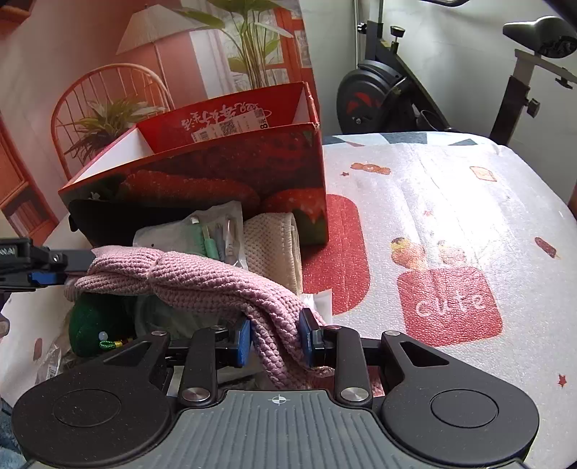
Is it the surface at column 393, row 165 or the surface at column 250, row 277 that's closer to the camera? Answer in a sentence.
The surface at column 250, row 277 is nearer.

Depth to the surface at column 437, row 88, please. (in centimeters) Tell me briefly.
About 85.9cm from the camera.

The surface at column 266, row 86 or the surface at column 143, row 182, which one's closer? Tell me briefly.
Closer: the surface at column 143, row 182

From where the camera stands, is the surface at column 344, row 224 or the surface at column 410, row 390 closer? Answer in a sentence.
I'd say the surface at column 410, row 390.

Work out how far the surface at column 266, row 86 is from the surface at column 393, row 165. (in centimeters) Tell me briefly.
Estimated: 63.3cm.

